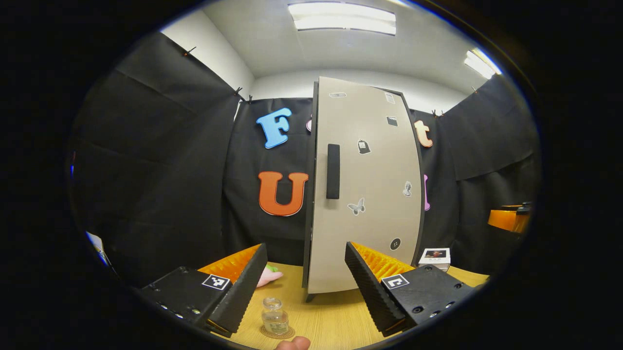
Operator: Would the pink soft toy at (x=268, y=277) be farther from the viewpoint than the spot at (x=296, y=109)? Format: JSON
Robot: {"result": false}
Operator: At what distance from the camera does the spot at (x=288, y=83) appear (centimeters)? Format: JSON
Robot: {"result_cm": 173.0}
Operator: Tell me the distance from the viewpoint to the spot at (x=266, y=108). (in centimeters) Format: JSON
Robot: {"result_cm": 111.9}
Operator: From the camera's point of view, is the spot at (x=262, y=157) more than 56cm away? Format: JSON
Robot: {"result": true}
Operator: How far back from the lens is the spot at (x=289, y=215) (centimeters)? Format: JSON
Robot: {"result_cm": 90.3}
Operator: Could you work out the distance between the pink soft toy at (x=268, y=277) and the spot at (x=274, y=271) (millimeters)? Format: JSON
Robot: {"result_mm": 88}
